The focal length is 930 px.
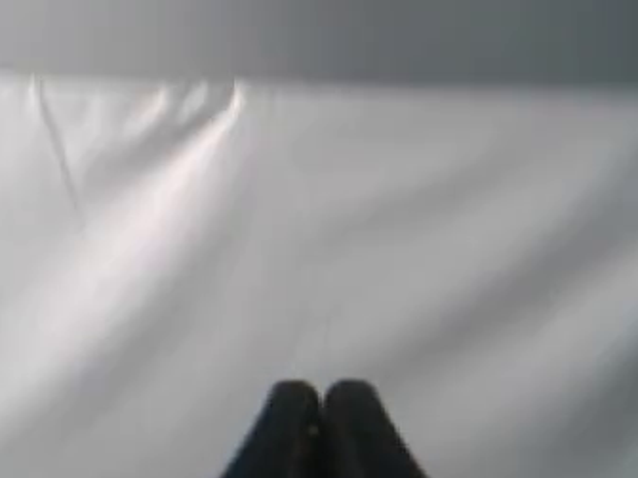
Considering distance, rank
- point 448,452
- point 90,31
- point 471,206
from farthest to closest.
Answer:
point 90,31 > point 471,206 > point 448,452

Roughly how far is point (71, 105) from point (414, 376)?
24.9 centimetres

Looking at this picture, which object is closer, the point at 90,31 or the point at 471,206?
the point at 471,206

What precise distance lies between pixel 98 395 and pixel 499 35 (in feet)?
0.946

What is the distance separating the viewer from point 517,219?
0.476 m

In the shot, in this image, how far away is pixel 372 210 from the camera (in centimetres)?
49.0

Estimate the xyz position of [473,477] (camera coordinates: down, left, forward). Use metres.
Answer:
(0.105, -0.068, 0.420)

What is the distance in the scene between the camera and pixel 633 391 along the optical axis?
0.432 metres

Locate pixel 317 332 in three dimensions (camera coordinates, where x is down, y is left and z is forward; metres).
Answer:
(0.046, 0.001, 0.469)

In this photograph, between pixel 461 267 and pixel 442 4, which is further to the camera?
pixel 442 4

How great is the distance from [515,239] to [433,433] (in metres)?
0.107

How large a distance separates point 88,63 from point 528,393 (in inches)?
12.04

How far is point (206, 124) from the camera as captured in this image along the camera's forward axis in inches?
20.45

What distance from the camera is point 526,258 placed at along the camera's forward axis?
1.520 ft

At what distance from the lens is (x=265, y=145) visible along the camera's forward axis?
1.673 feet

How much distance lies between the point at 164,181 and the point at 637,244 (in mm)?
248

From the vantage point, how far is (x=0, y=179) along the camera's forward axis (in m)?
0.524

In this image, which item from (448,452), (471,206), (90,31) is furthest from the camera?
(90,31)

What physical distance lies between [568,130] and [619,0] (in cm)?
8.2

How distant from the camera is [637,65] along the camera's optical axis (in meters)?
0.507

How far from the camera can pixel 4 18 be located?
546mm

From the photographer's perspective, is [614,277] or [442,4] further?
[442,4]

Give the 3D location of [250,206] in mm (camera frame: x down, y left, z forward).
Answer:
(-17, 37, 499)
